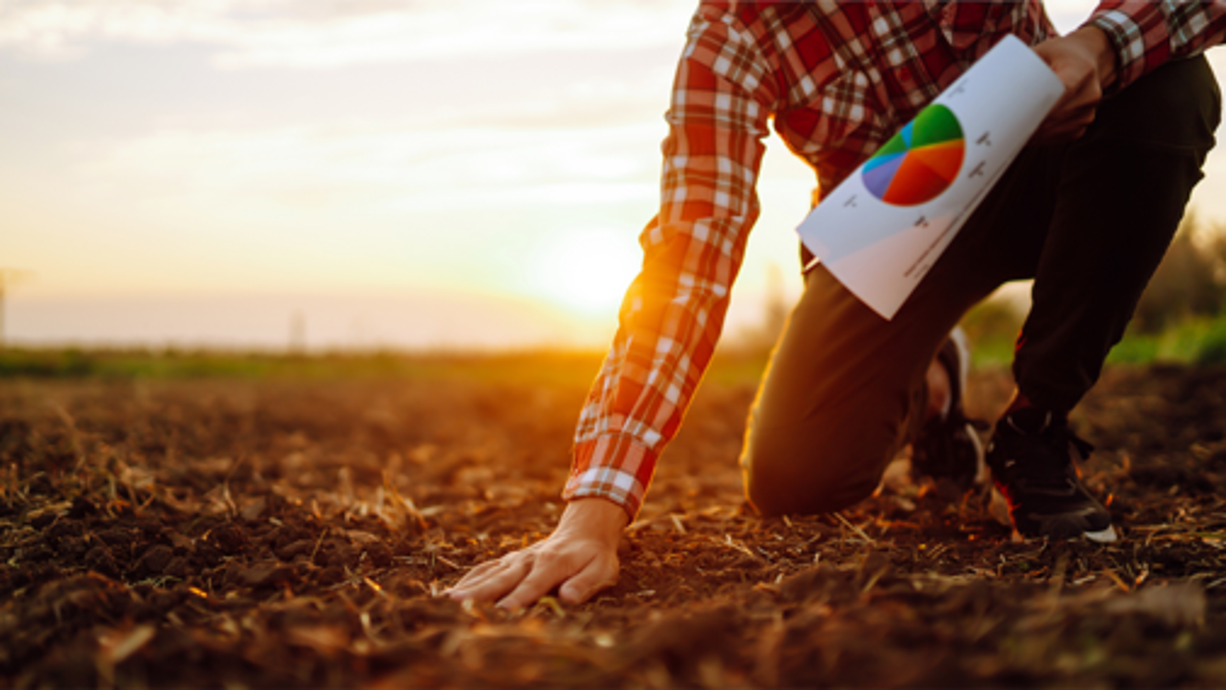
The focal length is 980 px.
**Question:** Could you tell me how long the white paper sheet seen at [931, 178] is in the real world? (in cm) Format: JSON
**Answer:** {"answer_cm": 28.0}

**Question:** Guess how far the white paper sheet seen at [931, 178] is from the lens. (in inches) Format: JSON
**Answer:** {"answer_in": 36.1}

